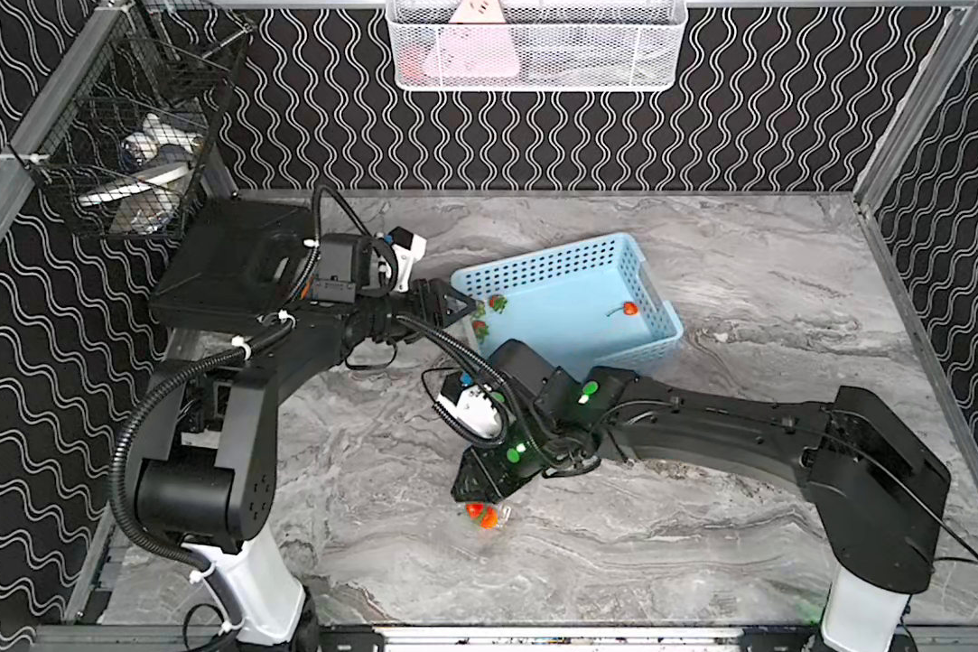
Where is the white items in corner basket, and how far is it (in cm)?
(159, 156), 88.2 cm
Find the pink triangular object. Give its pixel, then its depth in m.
(476, 41), 0.874 m
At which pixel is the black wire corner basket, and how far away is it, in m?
(142, 97), 1.025 m
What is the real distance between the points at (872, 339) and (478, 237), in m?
0.65
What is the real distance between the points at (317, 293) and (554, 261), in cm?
40.9
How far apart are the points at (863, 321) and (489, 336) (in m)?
0.59
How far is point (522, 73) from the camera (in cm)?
91.4
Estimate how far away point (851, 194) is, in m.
1.26
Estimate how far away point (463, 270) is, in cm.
101.6
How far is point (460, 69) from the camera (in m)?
0.91
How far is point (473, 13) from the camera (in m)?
0.90
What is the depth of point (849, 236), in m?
1.17
